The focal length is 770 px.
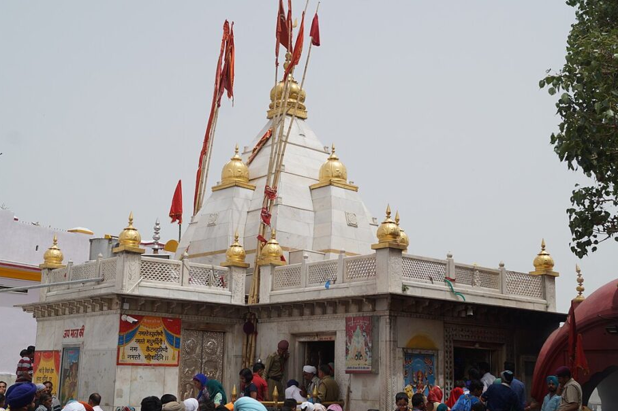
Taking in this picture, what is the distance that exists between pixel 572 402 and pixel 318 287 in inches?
366

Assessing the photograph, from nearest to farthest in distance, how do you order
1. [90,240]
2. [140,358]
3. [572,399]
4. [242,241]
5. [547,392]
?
[572,399]
[547,392]
[140,358]
[242,241]
[90,240]

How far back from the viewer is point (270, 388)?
20.6 meters

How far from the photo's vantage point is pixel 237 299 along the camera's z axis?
21959 millimetres

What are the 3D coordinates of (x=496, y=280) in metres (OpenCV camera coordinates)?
(5.08, 2.02, 20.90)

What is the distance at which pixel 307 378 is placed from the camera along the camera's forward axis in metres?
19.5

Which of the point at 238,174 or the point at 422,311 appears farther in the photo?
the point at 238,174

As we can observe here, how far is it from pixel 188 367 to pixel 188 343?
636 millimetres

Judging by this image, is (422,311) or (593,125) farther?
(422,311)

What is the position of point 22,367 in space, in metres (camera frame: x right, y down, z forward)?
(-8.31, 4.72, 22.49)

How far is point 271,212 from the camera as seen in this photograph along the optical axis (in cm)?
2526

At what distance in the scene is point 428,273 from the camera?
63.3ft

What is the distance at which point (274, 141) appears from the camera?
25689 millimetres

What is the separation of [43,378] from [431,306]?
11.7m

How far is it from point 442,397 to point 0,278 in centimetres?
1999

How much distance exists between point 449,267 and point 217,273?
260 inches

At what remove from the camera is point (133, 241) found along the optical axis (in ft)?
67.1

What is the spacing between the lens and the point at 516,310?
20877 millimetres

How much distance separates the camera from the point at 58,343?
22.6 metres

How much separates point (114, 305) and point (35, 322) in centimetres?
1440

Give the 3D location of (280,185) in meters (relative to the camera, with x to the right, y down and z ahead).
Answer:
(-0.97, -0.68, 26.08)

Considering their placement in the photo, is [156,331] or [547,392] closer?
[547,392]

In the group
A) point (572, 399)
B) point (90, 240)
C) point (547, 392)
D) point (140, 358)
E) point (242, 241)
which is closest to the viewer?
point (572, 399)
